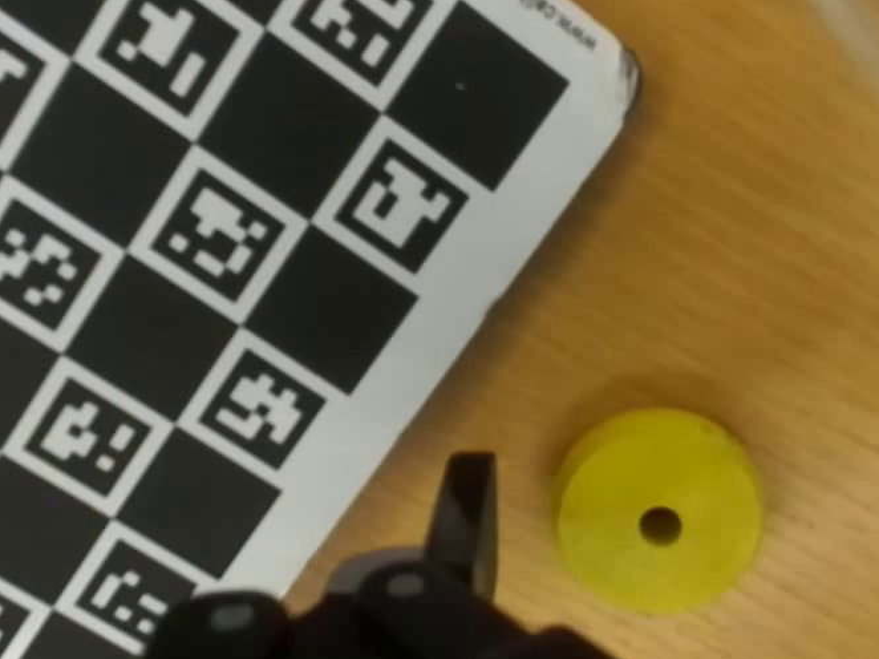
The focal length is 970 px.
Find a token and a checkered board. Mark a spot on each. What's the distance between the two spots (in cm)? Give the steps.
Token: pixel (659, 509), depth: about 17.0 cm
Checkered board: pixel (53, 320), depth: about 15.1 cm
Difference across the image: about 10.1 cm
Depth difference = 17.0 - 15.1 = 1.9 cm
Straight-line distance = sqrt(difference across the image^2 + depth difference^2) = sqrt(10.1^2 + 1.9^2) = 10.3 cm
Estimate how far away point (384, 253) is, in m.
0.150
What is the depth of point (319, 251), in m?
0.150
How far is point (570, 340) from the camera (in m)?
0.165
